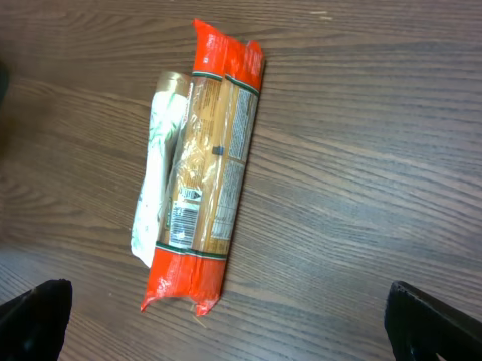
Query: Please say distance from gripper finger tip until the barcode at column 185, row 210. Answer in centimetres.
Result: 23.0 centimetres
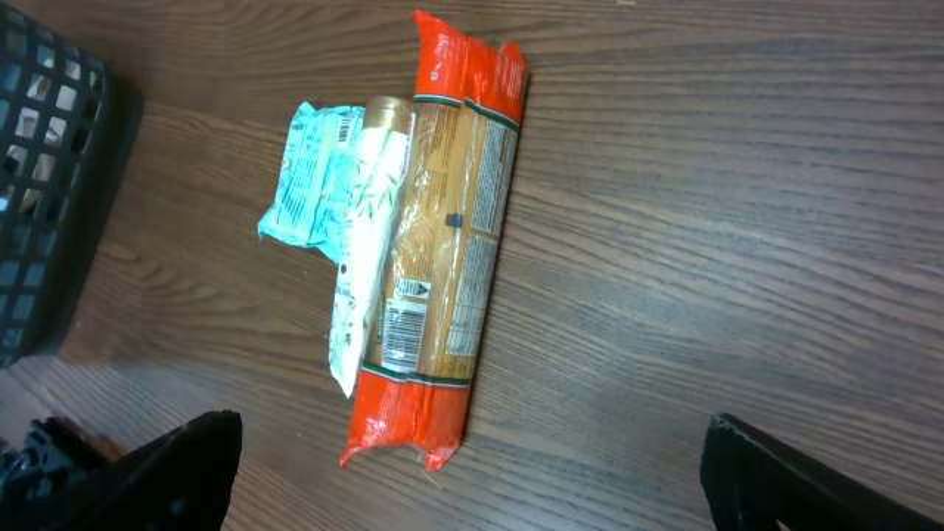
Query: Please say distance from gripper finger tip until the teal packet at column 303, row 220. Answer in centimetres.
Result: 31.9 centimetres
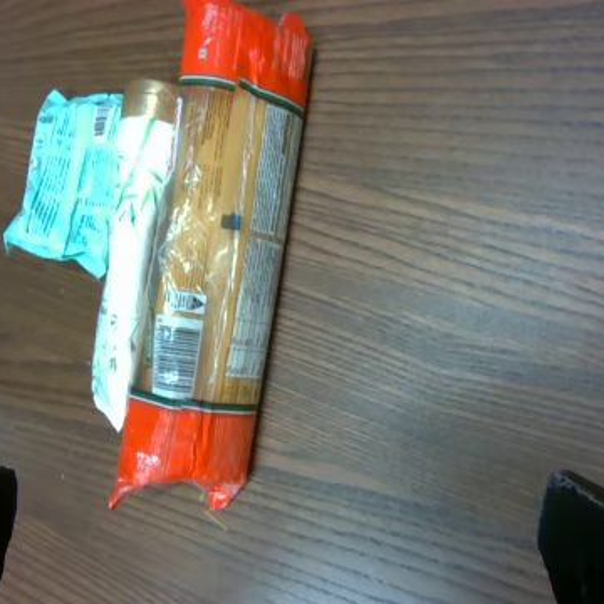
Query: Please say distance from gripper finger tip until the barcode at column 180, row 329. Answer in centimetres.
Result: 21.3 centimetres
